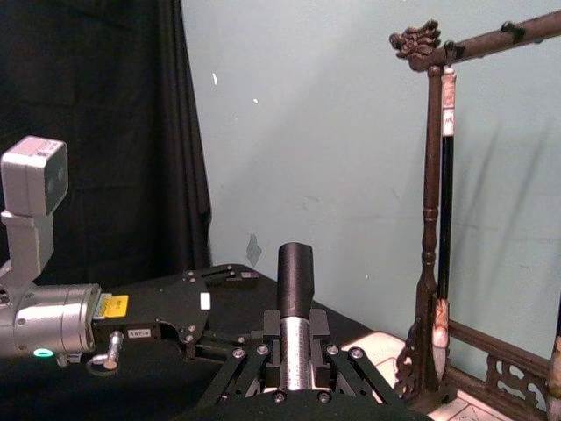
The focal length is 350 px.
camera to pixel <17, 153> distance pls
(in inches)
8.4 in

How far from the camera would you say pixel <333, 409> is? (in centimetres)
10.4 cm

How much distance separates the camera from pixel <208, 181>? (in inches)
36.8 in

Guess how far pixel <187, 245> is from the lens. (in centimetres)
88.8 cm

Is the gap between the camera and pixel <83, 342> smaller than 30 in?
Yep

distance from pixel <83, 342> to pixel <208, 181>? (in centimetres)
68.1 cm

